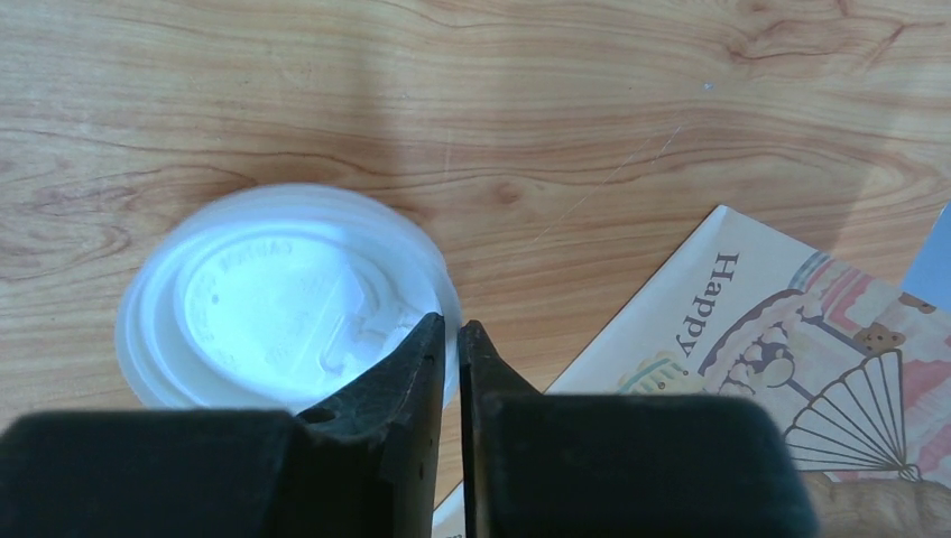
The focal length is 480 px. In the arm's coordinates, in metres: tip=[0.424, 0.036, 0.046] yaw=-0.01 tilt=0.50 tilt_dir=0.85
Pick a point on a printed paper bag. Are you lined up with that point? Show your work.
Printed paper bag: at (763, 303)
Spot straight below the gripper: (441, 306)
Error right in the picture ~ 0.113 m
Error up in the picture ~ -0.008 m
Picture right, in the arm's axes = (cos(yaw), sin(yaw)) = (cos(-0.01), sin(-0.01)) = (1.000, -0.010)
Picture up, in the arm's axes = (-sin(yaw), cos(yaw)) = (0.010, 1.000)
Move = error right * picture right + error up * picture up = 0.113 * (1.000, -0.010) + (-0.008) * (0.010, 1.000) = (0.113, -0.009) m
Goal = tip + move = (0.424, 0.036) + (0.113, -0.009) = (0.537, 0.027) m
Distance to move = sqrt(0.113**2 + (-0.009)**2) = 0.113 m
Lined up (within 0.02 m)? 0.113 >= 0.02, so no
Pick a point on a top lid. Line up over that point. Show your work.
Top lid: at (280, 303)
Spot straight below the gripper: (441, 306)
Error right in the picture ~ -0.049 m
Error up in the picture ~ 0.006 m
Picture right, in the arm's axes = (cos(yaw), sin(yaw)) = (cos(-0.01), sin(-0.01)) = (1.000, -0.010)
Picture up, in the arm's axes = (-sin(yaw), cos(yaw)) = (0.010, 1.000)
Move = error right * picture right + error up * picture up = -0.049 * (1.000, -0.010) + 0.006 * (0.010, 1.000) = (-0.049, 0.006) m
Goal = tip + move = (0.424, 0.036) + (-0.049, 0.006) = (0.375, 0.042) m
Distance to move = sqrt((-0.049)**2 + 0.006**2) = 0.049 m
Lined up before the move (within 0.02 m)? 0.049 >= 0.02, so no
